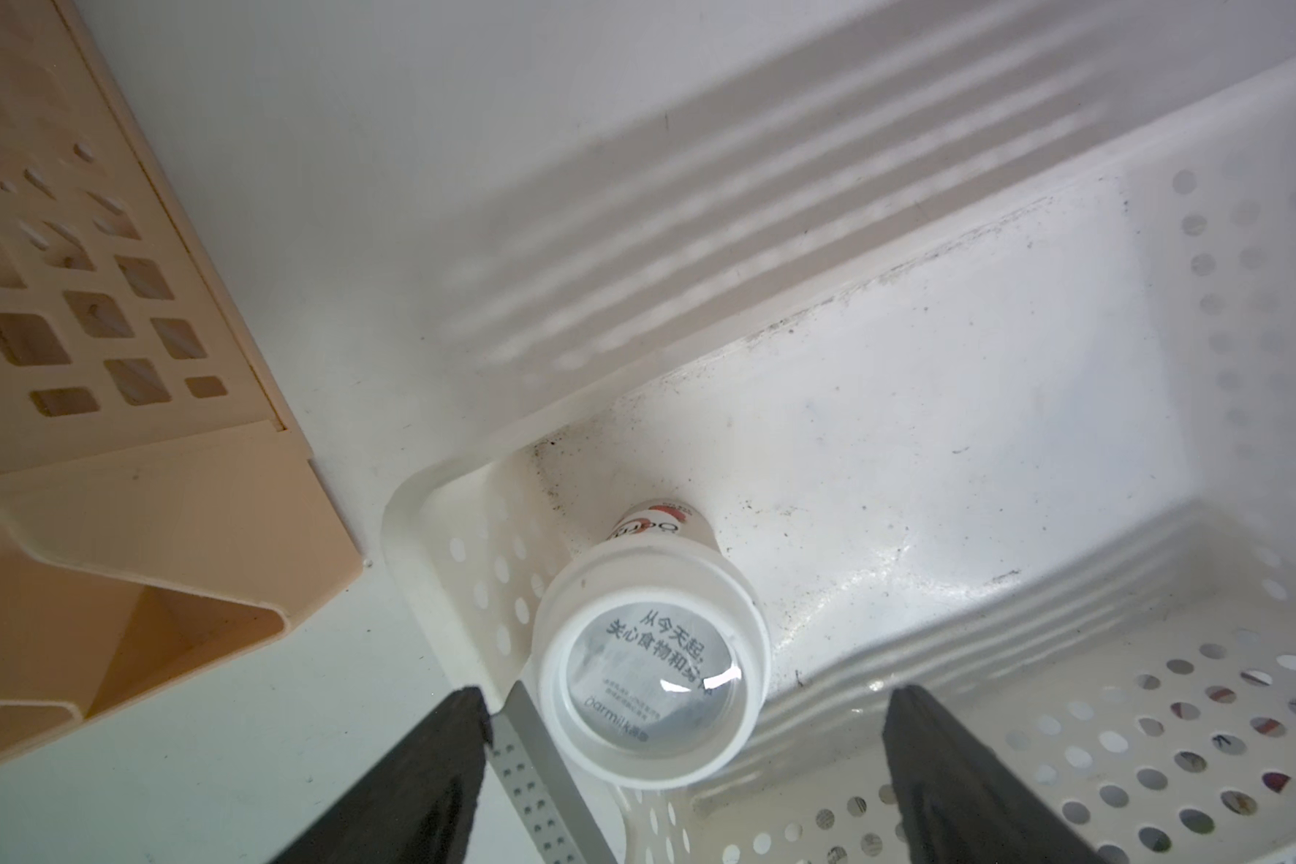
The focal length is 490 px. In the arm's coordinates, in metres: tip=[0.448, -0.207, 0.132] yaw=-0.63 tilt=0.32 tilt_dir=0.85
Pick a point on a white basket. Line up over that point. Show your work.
White basket: pixel (1213, 684)
Where the gripper would land: (687, 609)
Error right in the picture: about 0.210 m
Error up in the picture: about -0.059 m
Picture right, in the arm's axes = (cos(yaw), sin(yaw)) = (cos(-0.63), sin(-0.63)) = (0.808, -0.589)
Picture up, in the arm's axes = (-sin(yaw), cos(yaw)) = (0.589, 0.808)
Move = error right * picture right + error up * picture up = 0.210 * (0.808, -0.589) + (-0.059) * (0.589, 0.808) = (0.135, -0.171) m
Goal = tip + move = (0.448, -0.207) + (0.135, -0.171) = (0.583, -0.378) m
Distance to move = sqrt(0.135^2 + (-0.171)^2) = 0.218 m
Lined up before moving (within 0.02 m)? 0.218 >= 0.02, so no
